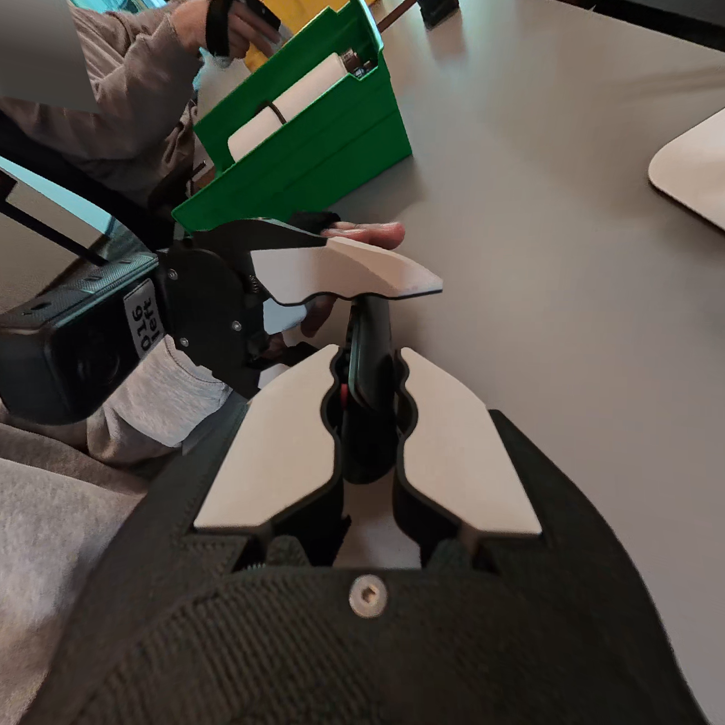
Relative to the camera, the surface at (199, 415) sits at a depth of 347 mm.
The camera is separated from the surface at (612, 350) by 198 mm.
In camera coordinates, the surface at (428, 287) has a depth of 149 mm.
